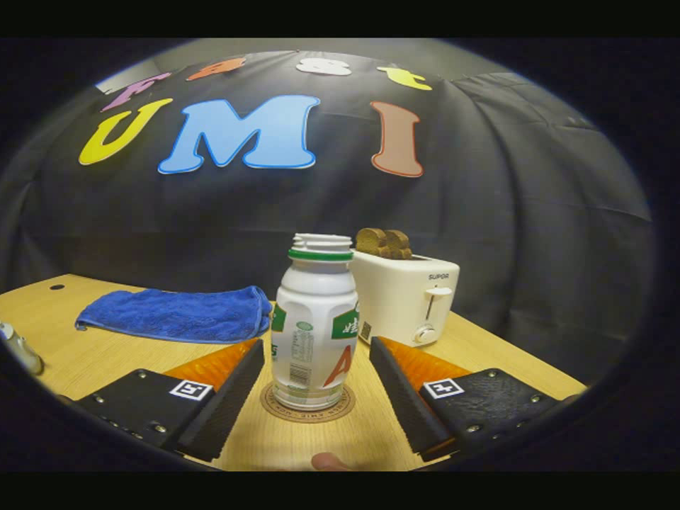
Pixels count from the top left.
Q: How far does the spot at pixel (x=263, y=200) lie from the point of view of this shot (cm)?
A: Somewhere near 41.1 centimeters.
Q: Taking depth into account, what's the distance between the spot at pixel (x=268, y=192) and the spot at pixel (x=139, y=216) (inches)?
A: About 13.8 inches apart.
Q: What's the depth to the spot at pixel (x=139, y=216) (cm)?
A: Somewhere near 34.0 centimeters.
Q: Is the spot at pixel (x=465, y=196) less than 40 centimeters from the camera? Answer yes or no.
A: no
